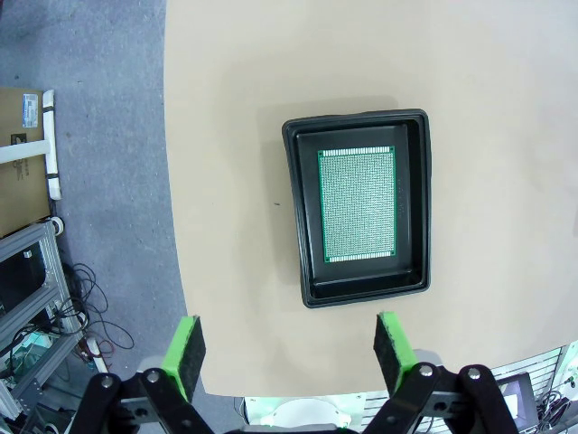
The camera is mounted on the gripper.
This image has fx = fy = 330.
Query: Say the depth of the surface at column 78, row 154. In centimetres, please.
Result: 115.5 cm
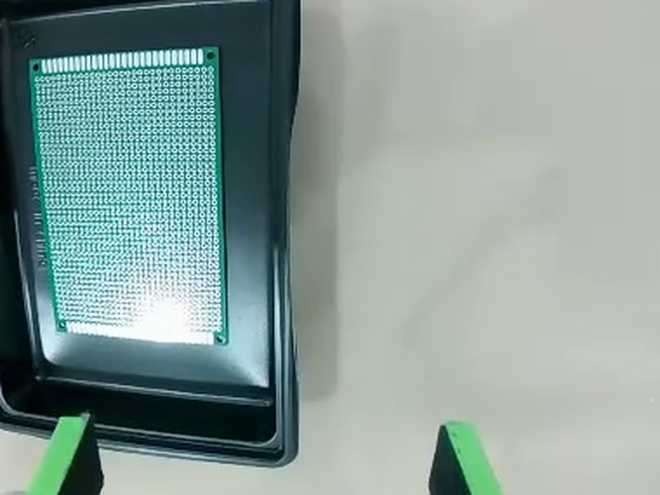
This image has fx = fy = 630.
Query: Say the depth of the surface at column 212, row 285. In centimetres, please.
Result: 24.6 cm
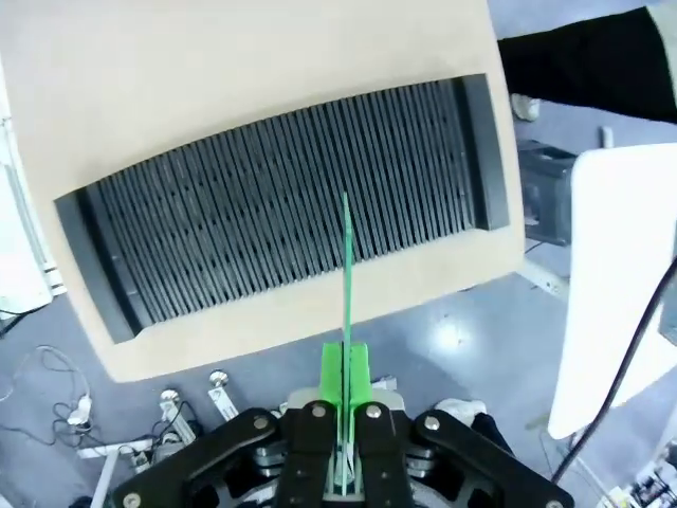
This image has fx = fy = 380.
Query: Say the depth of the rack seen at column 287, row 212. In centimetres, please.
Result: 39.3 cm
